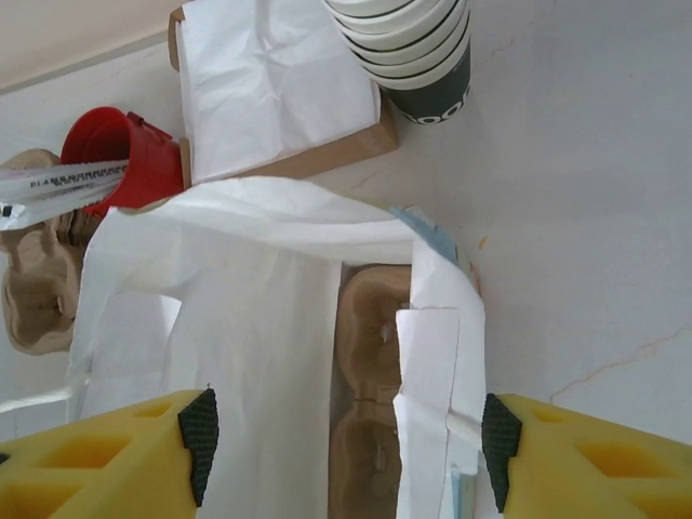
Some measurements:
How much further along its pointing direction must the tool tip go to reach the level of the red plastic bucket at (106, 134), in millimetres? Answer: 364 mm
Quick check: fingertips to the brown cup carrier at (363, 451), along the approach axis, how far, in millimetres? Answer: 169 mm
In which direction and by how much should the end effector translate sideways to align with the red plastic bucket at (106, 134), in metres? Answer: left by 0.244 m
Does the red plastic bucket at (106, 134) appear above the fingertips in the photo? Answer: yes
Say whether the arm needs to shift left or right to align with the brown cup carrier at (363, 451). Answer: right
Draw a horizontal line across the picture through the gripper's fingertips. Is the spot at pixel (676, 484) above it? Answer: no
